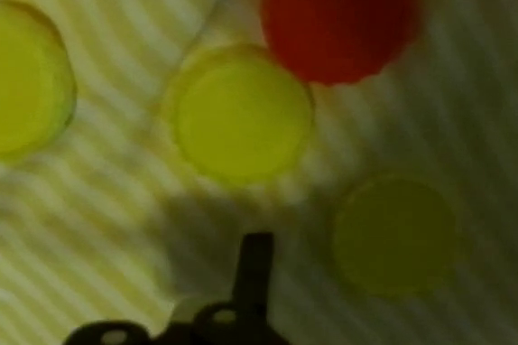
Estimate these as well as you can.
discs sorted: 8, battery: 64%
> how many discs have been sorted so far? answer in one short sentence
8 discs have been sorted.
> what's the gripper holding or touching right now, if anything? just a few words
nothing, it looks empty
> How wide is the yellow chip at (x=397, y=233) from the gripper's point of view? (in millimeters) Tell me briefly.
The breadth of the yellow chip at (x=397, y=233) is about 32 mm.
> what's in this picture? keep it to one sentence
a dim, blurry view of several yellow round discs and a red one on a striped surface, with a dark gripper part at the bottom.
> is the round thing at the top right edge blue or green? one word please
red
